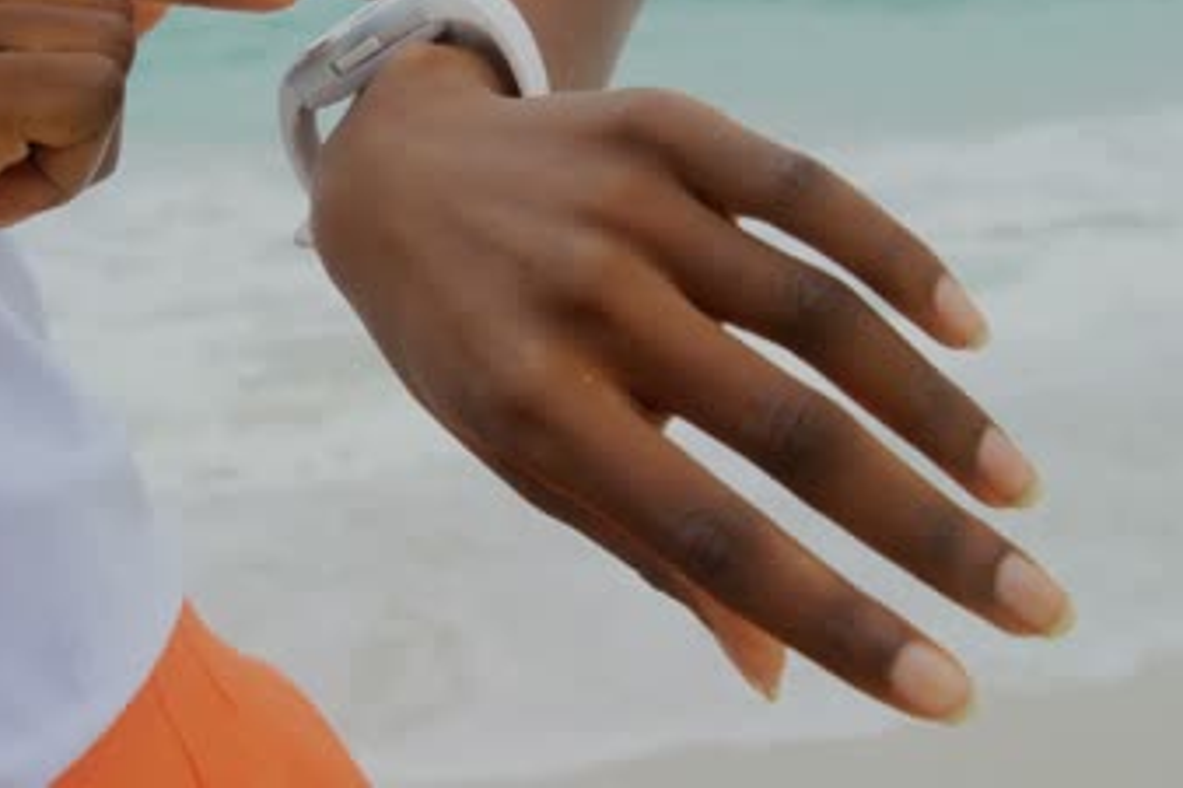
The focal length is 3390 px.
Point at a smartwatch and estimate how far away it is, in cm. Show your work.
Position in the image: (397, 29)
Endpoints: (281, 103), (512, 5)
Size in the image = sqrt((512 - 281)^2 + (103 - 5)^2) = 251 px
Actual size: about 5.4 cm
Distance = focal length * actual size / size in the image = 3390 * 5.4 / 251 = 72.9 cm
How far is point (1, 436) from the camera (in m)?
0.800
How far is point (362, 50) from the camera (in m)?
0.724
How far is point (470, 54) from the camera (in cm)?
72.2
